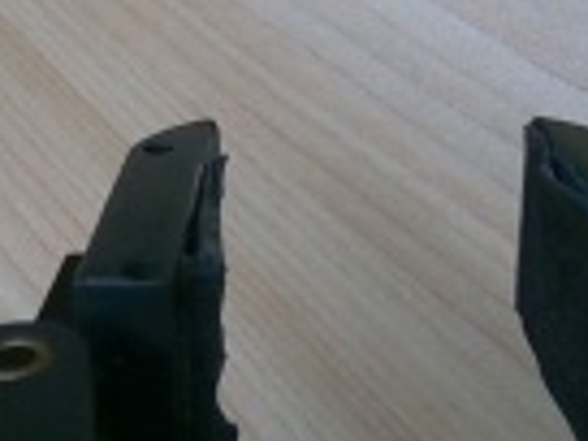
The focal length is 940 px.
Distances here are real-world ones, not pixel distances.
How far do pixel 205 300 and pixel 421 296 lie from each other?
0.085 meters

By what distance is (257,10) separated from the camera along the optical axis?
17.6cm

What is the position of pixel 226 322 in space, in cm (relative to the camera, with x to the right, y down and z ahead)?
(-1.1, 1.7, 16.2)

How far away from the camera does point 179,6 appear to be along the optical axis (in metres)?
0.180

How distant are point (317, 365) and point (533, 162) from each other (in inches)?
2.85

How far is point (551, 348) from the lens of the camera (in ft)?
0.306

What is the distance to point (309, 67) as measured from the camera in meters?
0.172

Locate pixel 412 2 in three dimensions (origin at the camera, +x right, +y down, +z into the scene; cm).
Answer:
(2.2, -4.1, 17.2)

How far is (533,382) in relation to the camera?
151 millimetres

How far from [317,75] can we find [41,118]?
0.053m

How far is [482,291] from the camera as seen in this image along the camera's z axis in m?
0.156

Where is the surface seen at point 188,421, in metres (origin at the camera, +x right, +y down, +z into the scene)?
(-0.008, 0.016, 0.077)

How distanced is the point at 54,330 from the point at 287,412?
88 millimetres

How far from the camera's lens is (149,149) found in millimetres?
97

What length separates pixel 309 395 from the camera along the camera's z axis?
0.513 feet

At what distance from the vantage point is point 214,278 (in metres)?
0.080

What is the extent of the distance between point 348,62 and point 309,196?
26mm
